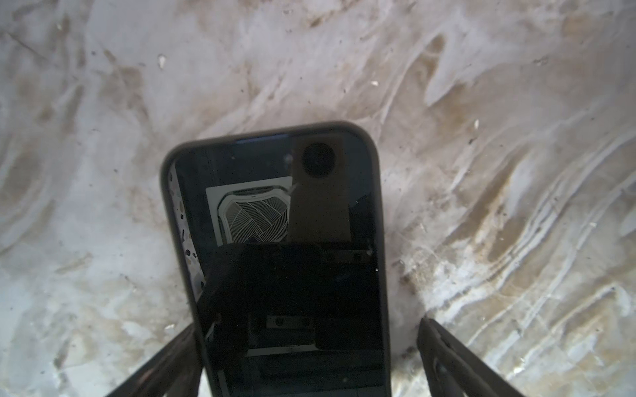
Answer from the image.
Along the viewing direction, how far away is the worktop at (482, 137)? 83 millimeters
What's the as-the-crow-flies distance from the worktop at (482, 137) to the point at (507, 73)? 21 millimeters
distance from the point at (157, 41) to the point at (478, 79)? 114 millimeters
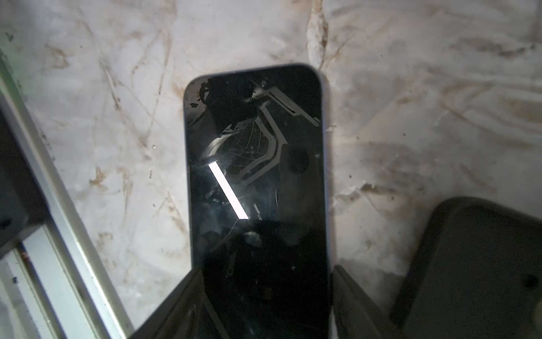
Along the viewing direction, how far away is the bare black phone at (255, 147)? 100 millimeters
What's the as-the-crow-flies distance from the point at (288, 201) to the bare black phone at (255, 147)? 31 millimeters
distance from the dark case at (469, 264) to the point at (458, 46)? 94 millimeters
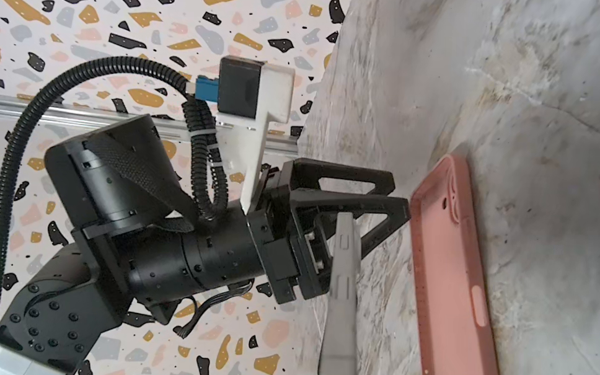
Along the viewing direction, how far away is the case at (455, 291)? 258 millimeters
What's the as-the-crow-flies distance from the case at (455, 291) to the point at (369, 129)? 251 millimeters
distance from the point at (347, 125) to the point at (215, 367)? 562 millimeters
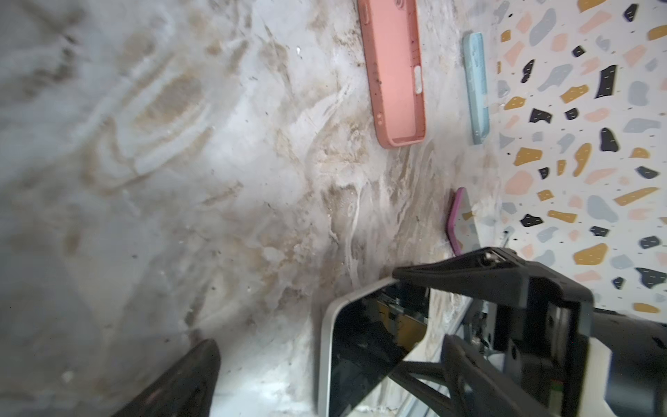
Along the viewing direction, how far away is the purple case at (455, 220)? 288 millimeters
What's the as-the-crow-flies distance from the purple case at (455, 220) to the point at (88, 276)? 316 millimeters
distance from the point at (551, 236) to the point at (419, 177)? 567 millimeters
